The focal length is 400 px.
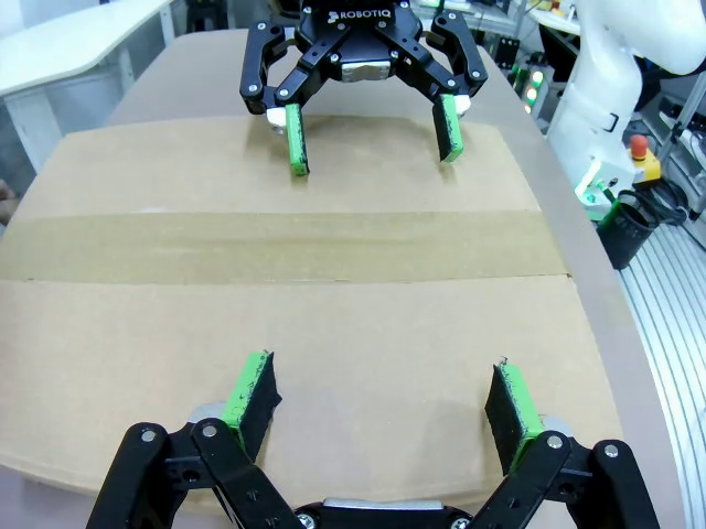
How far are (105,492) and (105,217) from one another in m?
0.176

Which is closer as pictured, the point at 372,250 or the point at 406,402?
the point at 406,402

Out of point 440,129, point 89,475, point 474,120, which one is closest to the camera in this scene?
point 89,475

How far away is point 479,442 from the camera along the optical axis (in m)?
0.137

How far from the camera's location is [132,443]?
0.086 meters

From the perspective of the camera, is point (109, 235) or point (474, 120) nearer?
point (109, 235)

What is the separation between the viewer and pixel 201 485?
9.0cm

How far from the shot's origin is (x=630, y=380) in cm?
27.0

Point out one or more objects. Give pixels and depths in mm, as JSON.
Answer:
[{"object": "emergency stop button", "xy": [642, 154], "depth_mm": 602}]

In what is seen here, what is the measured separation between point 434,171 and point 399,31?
96mm

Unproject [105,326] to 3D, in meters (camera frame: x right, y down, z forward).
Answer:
(-0.114, 0.026, 0.158)

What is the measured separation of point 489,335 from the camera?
0.166 metres

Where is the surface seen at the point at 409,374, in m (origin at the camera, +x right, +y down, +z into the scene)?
(0.022, 0.041, 0.154)

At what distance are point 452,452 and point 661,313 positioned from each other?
54.9cm

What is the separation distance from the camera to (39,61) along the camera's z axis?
2.151 ft

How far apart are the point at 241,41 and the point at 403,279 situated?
24.72 inches

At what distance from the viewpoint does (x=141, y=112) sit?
1.501ft

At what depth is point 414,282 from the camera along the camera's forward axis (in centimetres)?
18.2
